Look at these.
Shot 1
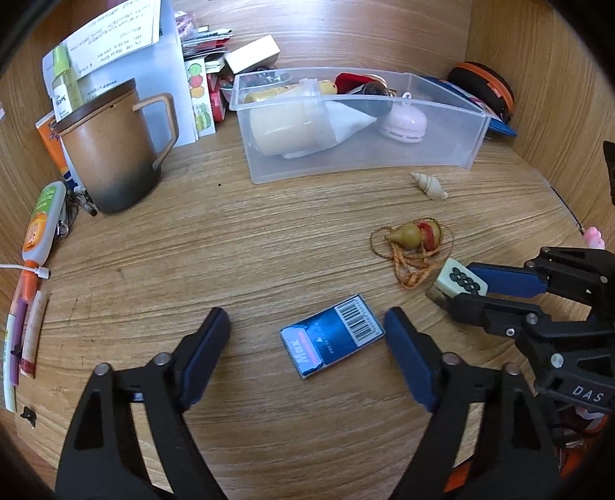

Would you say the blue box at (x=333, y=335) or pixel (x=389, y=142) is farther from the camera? pixel (x=389, y=142)
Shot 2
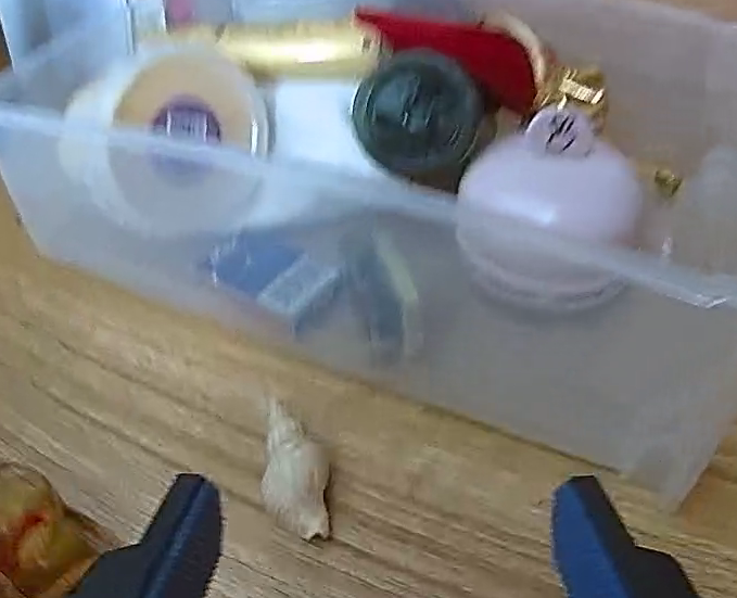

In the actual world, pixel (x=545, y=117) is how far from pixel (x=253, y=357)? 4.6 inches
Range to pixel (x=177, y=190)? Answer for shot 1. 7.7 inches
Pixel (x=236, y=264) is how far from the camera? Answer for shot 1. 5.7 inches
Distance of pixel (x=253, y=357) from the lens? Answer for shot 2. 8.2 inches
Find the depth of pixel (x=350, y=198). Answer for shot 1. 7.2 inches
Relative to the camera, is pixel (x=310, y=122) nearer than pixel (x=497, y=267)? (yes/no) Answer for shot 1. no
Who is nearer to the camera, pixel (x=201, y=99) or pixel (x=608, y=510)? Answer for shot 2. pixel (x=608, y=510)
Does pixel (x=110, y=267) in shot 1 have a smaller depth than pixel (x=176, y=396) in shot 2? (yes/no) yes
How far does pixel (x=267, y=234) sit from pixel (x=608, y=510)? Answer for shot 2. 4.2 inches
